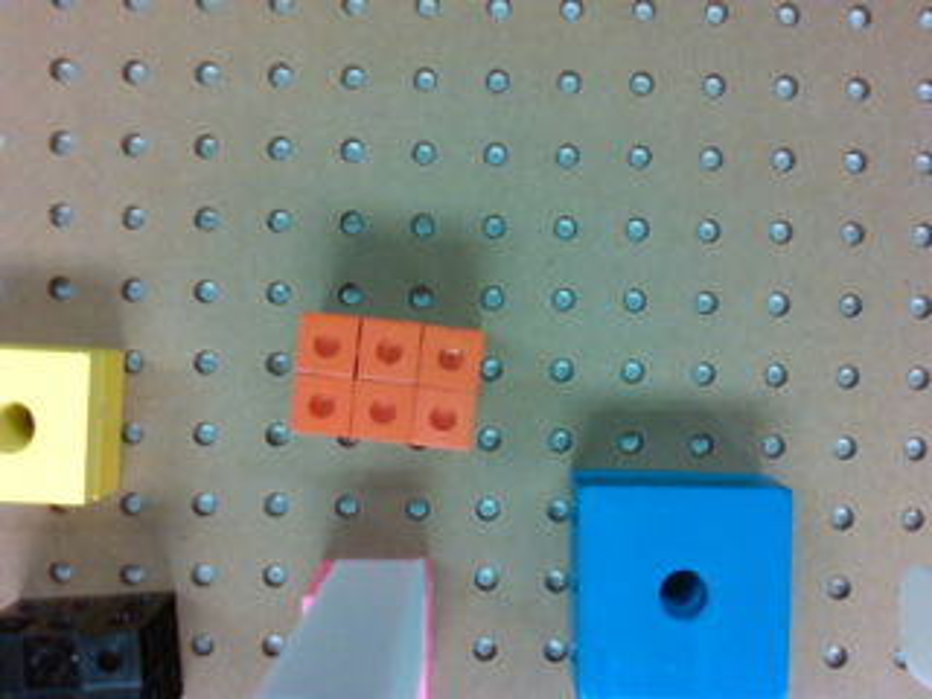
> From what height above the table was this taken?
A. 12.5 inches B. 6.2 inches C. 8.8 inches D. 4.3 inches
A
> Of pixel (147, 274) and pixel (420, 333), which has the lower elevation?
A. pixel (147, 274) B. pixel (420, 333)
A
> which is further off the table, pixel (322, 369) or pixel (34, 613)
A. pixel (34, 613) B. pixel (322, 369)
B
